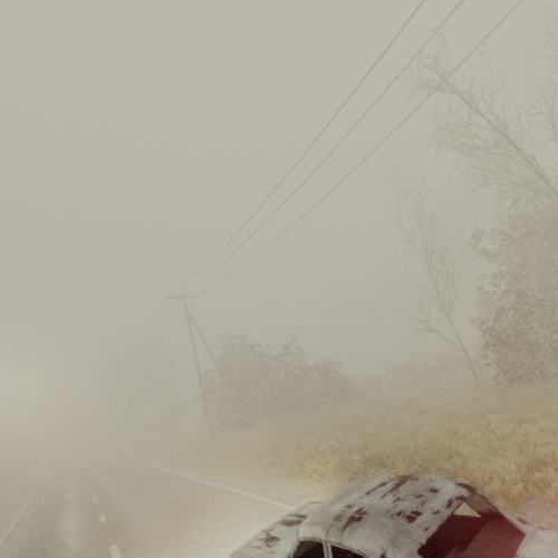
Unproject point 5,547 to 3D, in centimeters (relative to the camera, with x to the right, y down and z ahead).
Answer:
(-1054, 1040, 1305)

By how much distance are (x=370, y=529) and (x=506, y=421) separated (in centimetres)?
861

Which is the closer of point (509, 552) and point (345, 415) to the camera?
point (509, 552)

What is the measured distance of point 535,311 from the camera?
12.4 m

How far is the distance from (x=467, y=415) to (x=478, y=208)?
31192 mm

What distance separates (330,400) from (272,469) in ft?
38.1

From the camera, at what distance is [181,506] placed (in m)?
10.8

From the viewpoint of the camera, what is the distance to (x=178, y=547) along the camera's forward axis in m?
7.52

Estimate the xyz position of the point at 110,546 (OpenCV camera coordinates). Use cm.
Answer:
(-448, 717, 898)

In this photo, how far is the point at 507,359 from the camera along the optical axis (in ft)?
41.1

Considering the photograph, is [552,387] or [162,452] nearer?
[552,387]

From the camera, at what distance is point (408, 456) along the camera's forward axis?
7893 millimetres

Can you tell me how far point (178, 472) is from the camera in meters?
17.3

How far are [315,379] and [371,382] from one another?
14.5 ft

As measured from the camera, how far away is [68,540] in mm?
10851

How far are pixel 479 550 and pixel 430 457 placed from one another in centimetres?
530

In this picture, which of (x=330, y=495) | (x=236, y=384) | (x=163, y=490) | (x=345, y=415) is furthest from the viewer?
(x=236, y=384)

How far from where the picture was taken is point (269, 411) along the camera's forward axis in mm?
23975

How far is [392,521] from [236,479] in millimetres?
11576

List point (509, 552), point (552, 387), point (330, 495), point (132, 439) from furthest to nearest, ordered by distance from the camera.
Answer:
point (132, 439) → point (552, 387) → point (330, 495) → point (509, 552)

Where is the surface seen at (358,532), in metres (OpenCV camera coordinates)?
(0.71, 2.28, 2.97)

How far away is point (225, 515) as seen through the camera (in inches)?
347
